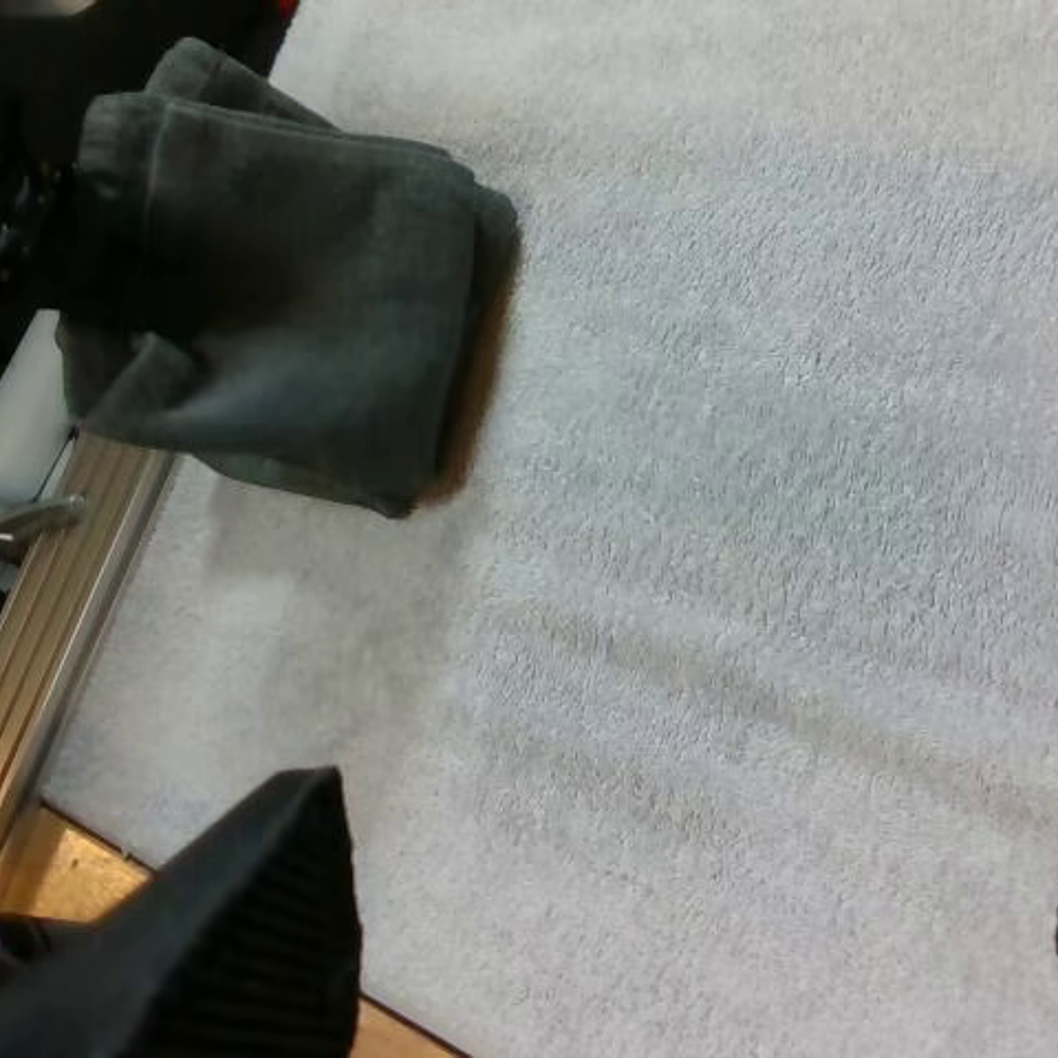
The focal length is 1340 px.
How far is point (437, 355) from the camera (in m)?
0.577
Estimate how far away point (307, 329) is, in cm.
57.0
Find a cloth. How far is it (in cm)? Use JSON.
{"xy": [333, 263], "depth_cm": 57.2}
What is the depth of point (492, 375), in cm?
58.2
